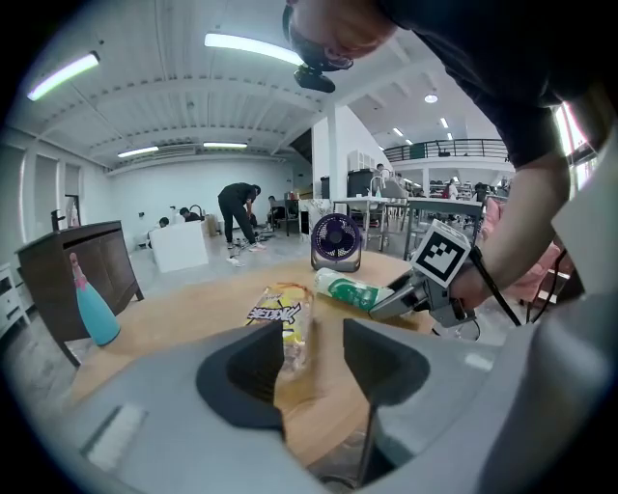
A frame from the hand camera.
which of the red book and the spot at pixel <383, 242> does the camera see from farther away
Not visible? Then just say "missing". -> missing
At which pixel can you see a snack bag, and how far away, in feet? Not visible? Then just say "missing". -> <278, 312>, 0.6 ft
